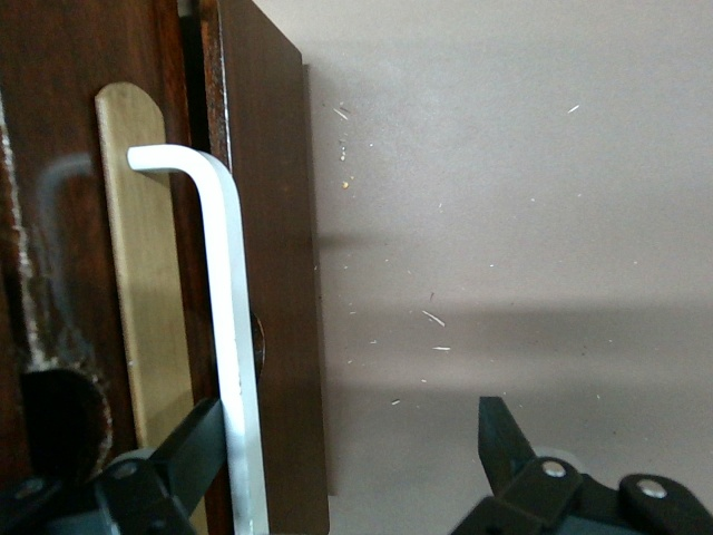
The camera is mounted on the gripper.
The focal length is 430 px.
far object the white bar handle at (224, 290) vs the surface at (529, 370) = The surface at (529, 370)
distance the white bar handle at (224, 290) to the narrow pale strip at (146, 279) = 2.9 centimetres
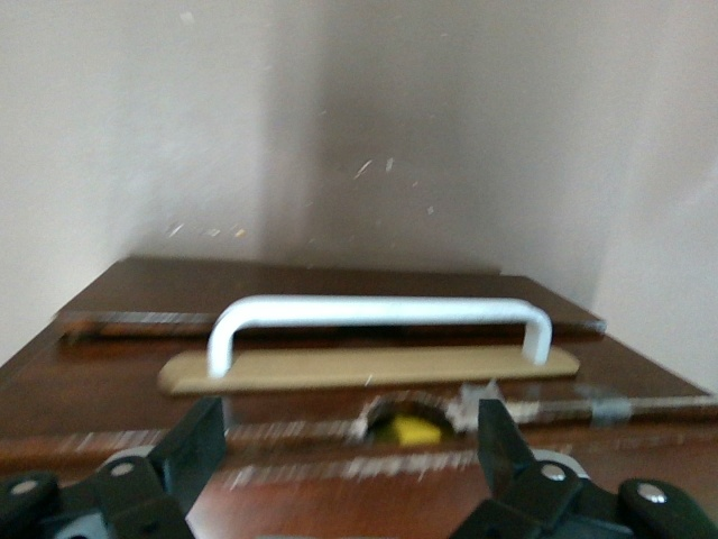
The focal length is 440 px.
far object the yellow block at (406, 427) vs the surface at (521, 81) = The surface at (521, 81)
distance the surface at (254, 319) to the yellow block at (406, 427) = 8.0 centimetres
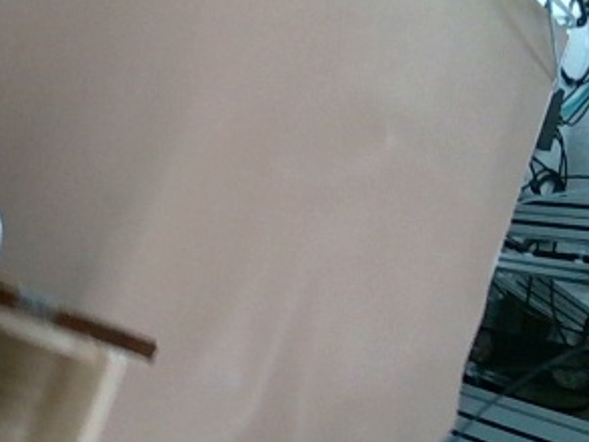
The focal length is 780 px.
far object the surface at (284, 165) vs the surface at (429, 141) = The surface at (429, 141)
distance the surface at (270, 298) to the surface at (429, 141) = 24.1 centimetres
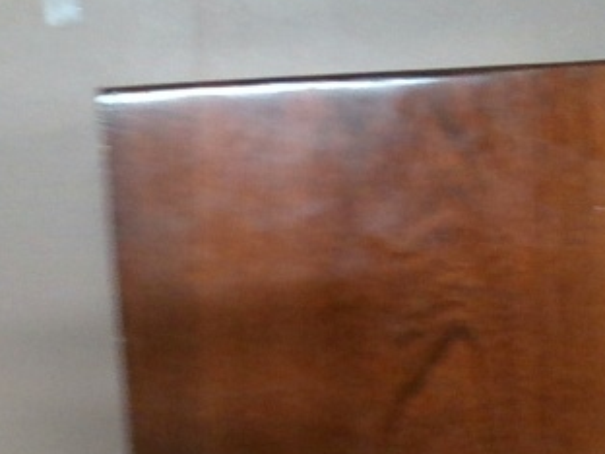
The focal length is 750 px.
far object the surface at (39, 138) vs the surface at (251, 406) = The surface at (39, 138)
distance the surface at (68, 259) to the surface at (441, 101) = 31.6 centimetres
